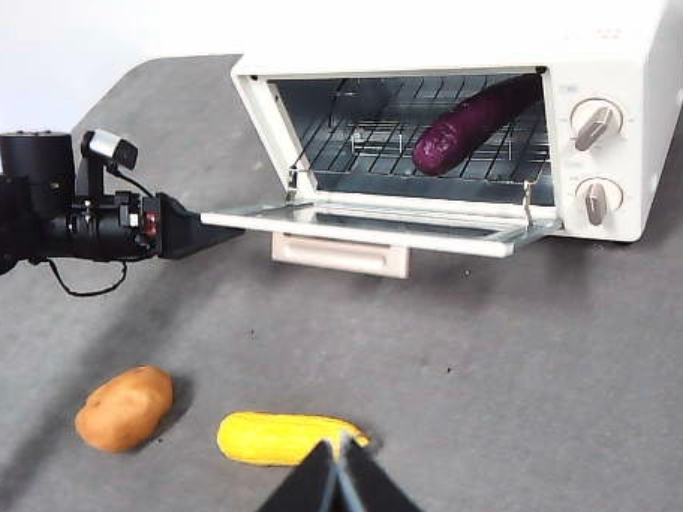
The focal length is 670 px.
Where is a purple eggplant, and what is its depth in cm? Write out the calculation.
Position in the image: (477, 123)
Opposite edges: (462, 102), (490, 137)
Apparent size = sqrt((490 - 462)^2 + (137 - 102)^2) = 45 px
Actual size ≈ 3.9 cm
Distance from the camera = focal length * actual size / apparent size = 670 * 3.9 / 45 = 58.1 cm
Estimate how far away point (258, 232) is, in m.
0.78
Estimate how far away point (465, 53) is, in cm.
51.8
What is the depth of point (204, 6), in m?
1.03
